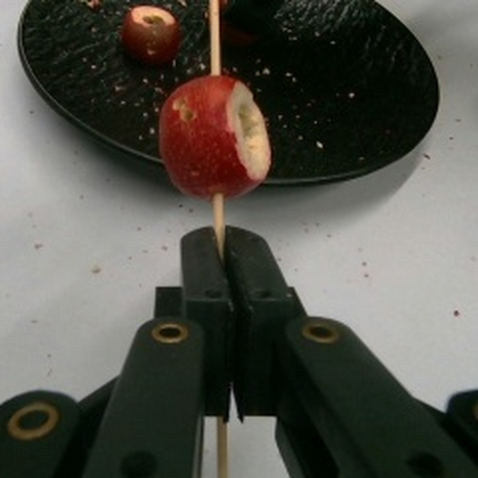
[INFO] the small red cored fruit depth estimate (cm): 8.3
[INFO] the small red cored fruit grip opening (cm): 2.2
